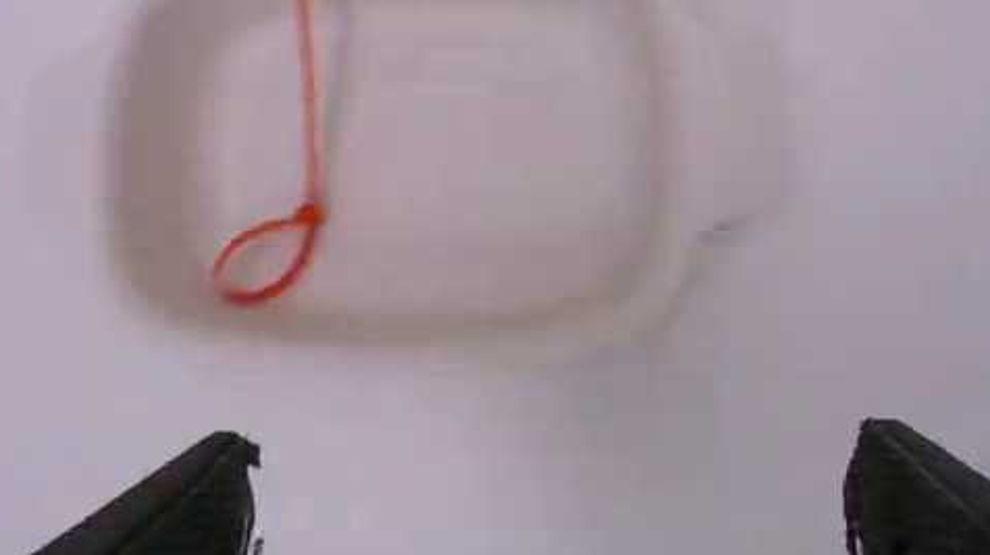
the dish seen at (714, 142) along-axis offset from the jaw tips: 16 cm.
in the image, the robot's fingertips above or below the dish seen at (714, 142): Below.
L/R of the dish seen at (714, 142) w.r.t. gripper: Right.
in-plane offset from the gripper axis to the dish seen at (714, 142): Right 5 cm; down 3 cm.
